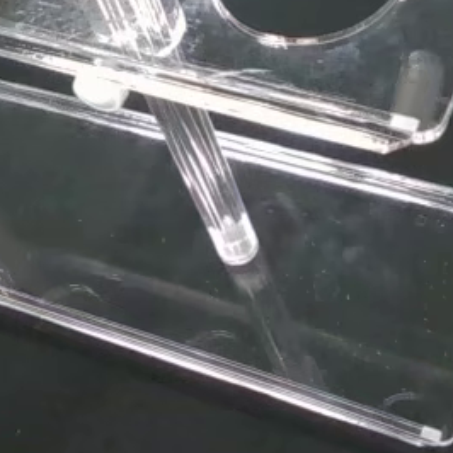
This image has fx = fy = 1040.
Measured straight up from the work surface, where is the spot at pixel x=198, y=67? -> 0.177 metres
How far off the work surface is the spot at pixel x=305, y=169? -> 0.000 metres
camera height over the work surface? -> 0.356 metres
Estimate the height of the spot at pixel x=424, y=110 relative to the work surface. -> 0.177 metres
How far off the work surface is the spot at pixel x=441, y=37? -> 0.178 metres
